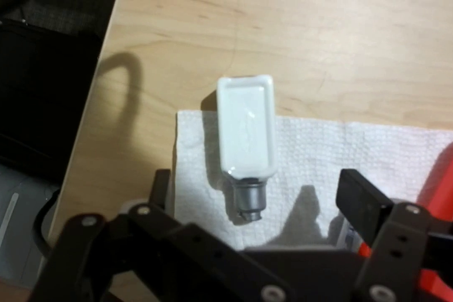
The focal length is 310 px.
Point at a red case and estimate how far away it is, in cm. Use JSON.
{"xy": [451, 193], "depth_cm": 16.5}
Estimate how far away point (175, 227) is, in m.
0.107
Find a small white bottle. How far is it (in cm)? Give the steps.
Position in the image: (247, 129)
Opposite edges: (244, 77), (251, 221)
Apparent span = √((251 - 244)² + (221 - 77)²) = 144 px
True span ≈ 8.0 cm
Depth = focal length × true span / apparent span = 310 × 8.0 / 144 = 17.2 cm
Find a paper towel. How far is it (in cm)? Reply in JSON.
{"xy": [310, 155], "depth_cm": 18.5}
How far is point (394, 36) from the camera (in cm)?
18.6
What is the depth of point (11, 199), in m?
0.761
